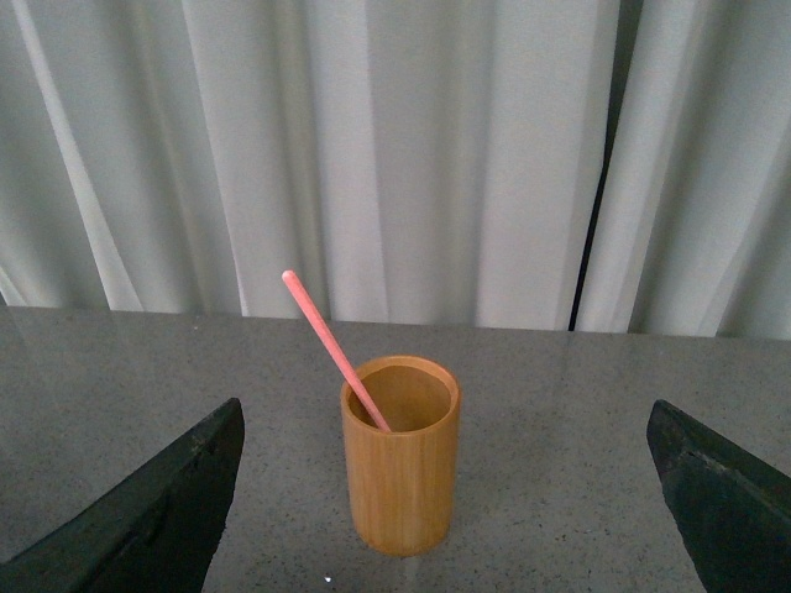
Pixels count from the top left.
length of the holder near (x=398, y=458):
0.148 m
which farther the curtain near (x=408, y=148) or the chopstick near (x=331, y=347):
the curtain
width (the holder near (x=398, y=458)):
0.075 m
the holder near (x=398, y=458) distance from viewpoint:
0.304 m
